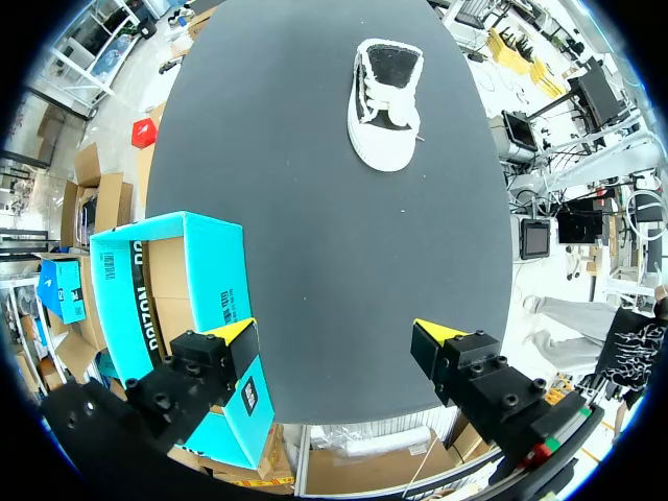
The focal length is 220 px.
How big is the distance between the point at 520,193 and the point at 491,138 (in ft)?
3.016

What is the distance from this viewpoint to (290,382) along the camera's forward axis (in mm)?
317

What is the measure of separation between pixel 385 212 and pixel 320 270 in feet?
0.418

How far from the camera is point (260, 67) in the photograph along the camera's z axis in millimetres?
309

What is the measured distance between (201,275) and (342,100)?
332mm

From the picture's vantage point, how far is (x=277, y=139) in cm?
31.2

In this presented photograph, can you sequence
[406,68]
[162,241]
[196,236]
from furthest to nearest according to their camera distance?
[162,241] > [406,68] > [196,236]

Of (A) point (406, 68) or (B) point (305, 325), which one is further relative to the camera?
(B) point (305, 325)

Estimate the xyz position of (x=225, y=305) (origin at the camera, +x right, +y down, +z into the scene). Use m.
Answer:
(-0.130, 0.071, 0.232)

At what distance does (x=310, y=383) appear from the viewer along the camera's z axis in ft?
1.043

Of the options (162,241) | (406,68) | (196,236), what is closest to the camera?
(196,236)

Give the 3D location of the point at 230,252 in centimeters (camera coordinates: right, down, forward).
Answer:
(-13.7, 0.9, 26.3)

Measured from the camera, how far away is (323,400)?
0.319 metres

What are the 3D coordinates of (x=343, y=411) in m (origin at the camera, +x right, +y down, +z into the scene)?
(0.015, 0.305, 0.320)

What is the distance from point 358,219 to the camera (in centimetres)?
31.6

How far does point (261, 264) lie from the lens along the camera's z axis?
1.030ft

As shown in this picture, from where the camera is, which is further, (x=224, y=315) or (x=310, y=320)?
(x=310, y=320)

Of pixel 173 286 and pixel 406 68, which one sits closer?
pixel 406 68

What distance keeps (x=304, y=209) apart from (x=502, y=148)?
1.148 m

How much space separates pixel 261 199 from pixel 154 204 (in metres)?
0.231

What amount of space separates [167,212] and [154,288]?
144mm

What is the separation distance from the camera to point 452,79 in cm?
31.9

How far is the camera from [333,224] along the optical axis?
0.316 metres
